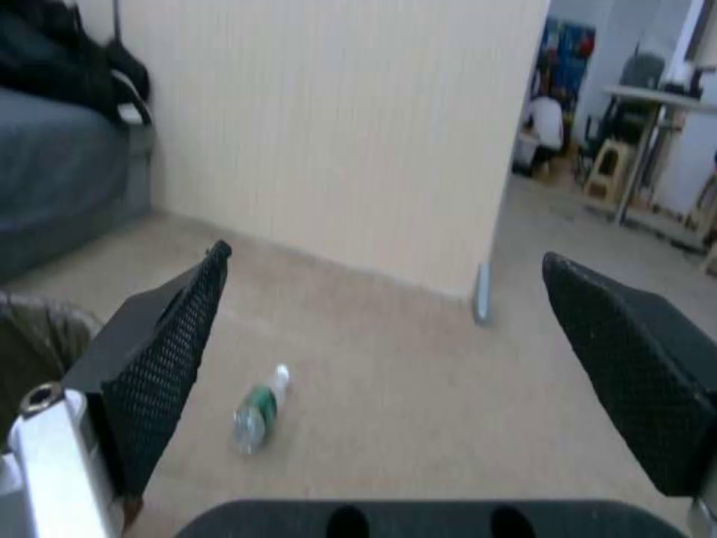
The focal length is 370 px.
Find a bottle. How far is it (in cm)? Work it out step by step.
Location: (255, 417)
Edges: (246, 397), (275, 416)
Size in the image = sqrt((275 - 246)**2 + (416 - 397)**2) = 35 px
Real size ~ 5.8 cm
Distance from the camera = focal length * real size / size in the image = 370 * 5.8 / 35 = 61.3 cm
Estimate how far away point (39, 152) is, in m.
0.831
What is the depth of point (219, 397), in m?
0.698
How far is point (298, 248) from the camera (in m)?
1.294
